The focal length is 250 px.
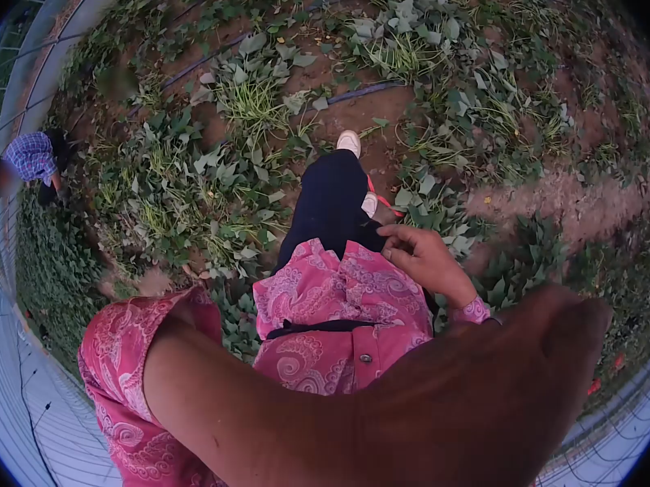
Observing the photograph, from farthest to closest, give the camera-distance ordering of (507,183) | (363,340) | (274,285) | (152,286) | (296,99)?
(152,286) > (507,183) > (296,99) > (274,285) > (363,340)

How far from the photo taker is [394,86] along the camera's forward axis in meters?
0.80

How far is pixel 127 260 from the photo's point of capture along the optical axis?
130.7 cm

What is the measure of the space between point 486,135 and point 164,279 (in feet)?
6.62

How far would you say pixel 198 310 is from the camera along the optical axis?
16.6 centimetres

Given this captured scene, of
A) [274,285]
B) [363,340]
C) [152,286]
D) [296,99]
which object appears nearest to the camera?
[363,340]

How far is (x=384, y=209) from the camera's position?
42.23 inches

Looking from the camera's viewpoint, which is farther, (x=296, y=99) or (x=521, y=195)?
(x=521, y=195)

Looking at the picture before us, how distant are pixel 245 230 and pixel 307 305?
815 mm

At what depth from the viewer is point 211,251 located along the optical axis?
1.27m

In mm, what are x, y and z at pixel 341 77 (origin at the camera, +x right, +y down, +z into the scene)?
(67, -638, 802)

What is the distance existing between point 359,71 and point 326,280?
825 millimetres

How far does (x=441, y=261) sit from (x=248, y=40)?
3.338 feet

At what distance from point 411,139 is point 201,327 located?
86.3 cm

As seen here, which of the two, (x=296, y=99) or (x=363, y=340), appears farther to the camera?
(x=296, y=99)

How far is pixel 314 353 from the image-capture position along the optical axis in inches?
9.59

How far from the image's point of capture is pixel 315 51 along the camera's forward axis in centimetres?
78.4

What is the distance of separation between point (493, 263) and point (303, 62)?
121.8 centimetres

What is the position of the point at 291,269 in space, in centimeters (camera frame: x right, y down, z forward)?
(-5.9, 4.7, 44.0)

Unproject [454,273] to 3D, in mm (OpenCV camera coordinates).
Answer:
(166, 38, 287)

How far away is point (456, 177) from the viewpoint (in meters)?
0.93

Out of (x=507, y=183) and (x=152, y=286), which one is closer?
(x=507, y=183)

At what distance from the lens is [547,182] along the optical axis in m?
0.85
